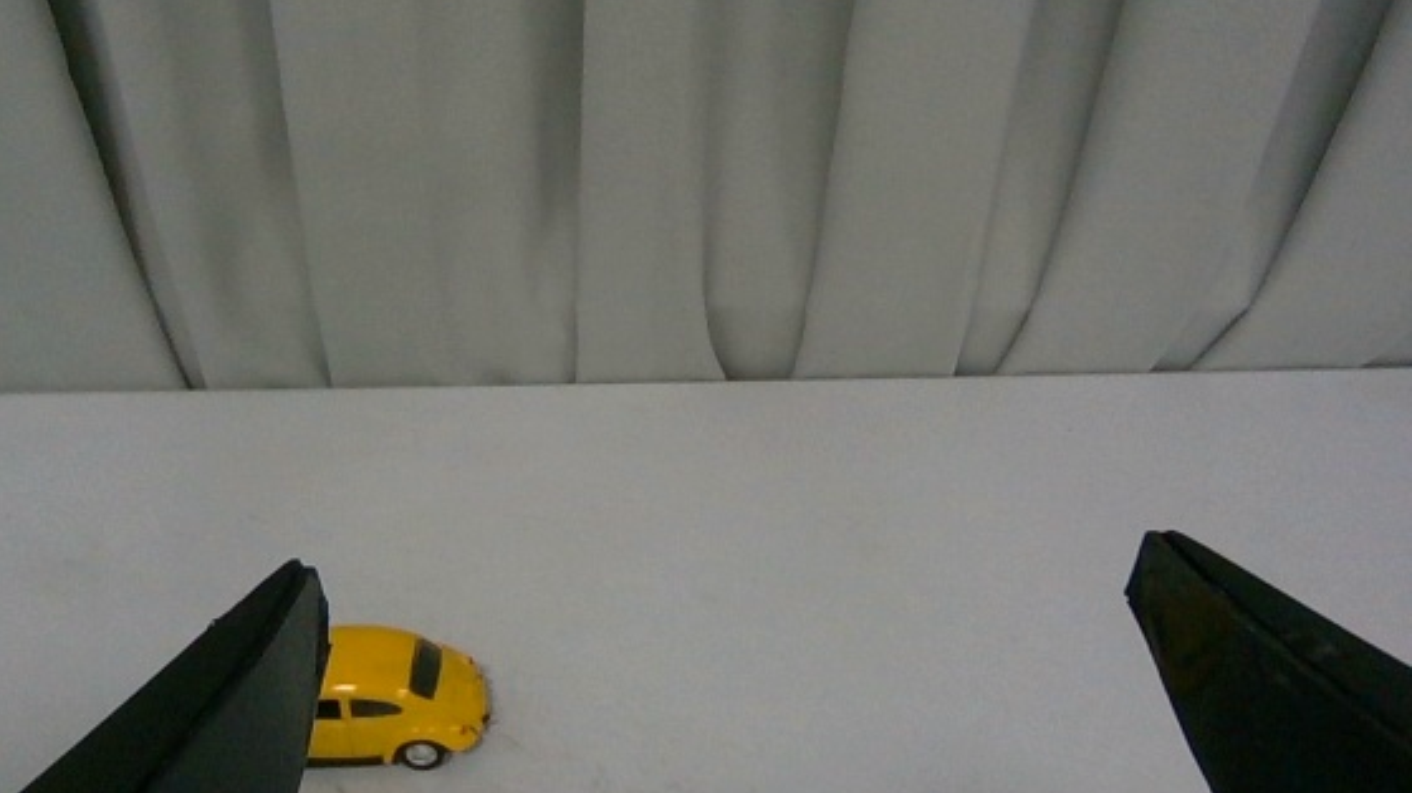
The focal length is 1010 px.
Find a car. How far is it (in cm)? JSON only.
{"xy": [405, 703], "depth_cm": 35.8}
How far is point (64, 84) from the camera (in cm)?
47.7
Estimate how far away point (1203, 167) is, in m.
0.49
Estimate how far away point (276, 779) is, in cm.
9.2
